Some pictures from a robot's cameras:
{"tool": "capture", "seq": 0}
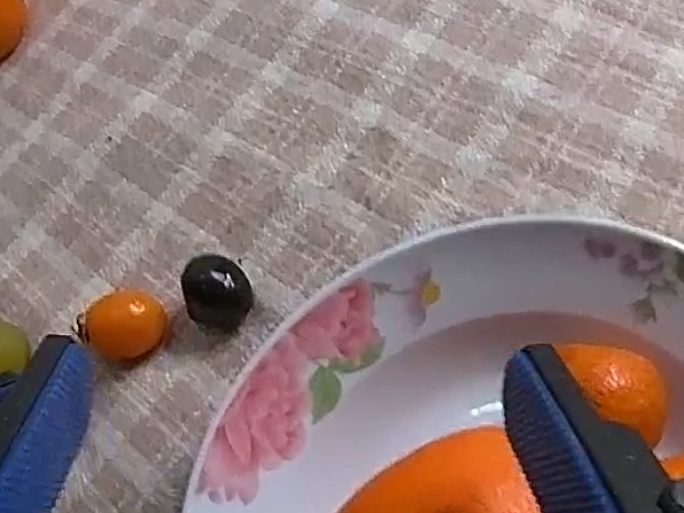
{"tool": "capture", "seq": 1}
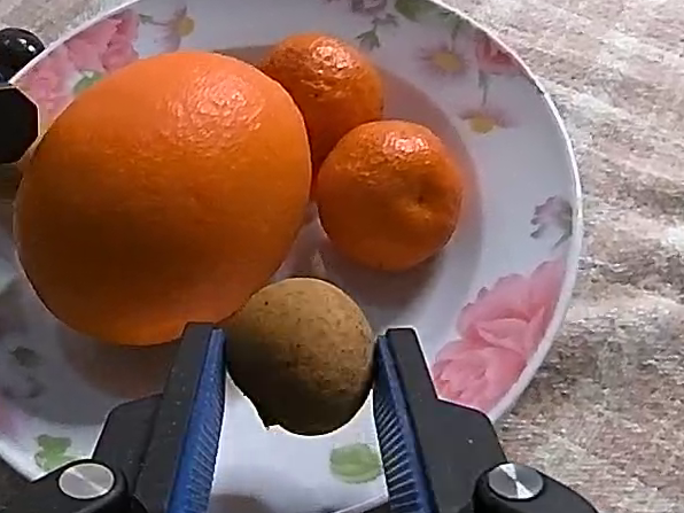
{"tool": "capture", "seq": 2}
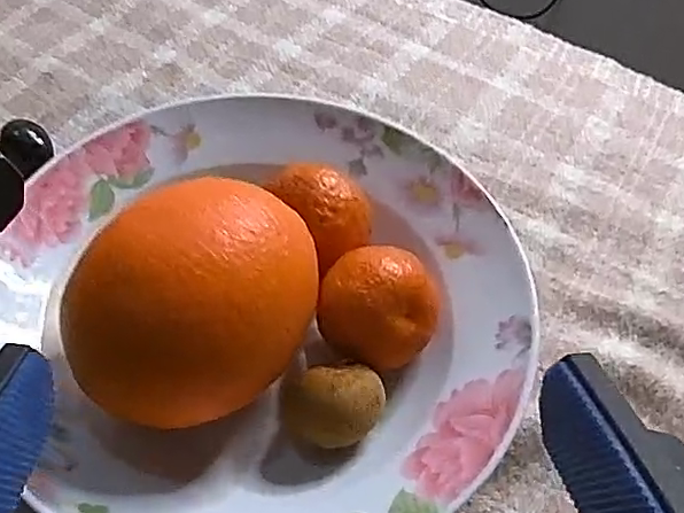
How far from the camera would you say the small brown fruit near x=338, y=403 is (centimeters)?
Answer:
Around 18.7 cm.
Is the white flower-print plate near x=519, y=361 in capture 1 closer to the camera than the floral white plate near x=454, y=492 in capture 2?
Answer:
Yes.
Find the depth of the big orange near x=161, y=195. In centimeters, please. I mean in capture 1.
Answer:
Around 14.2 cm.
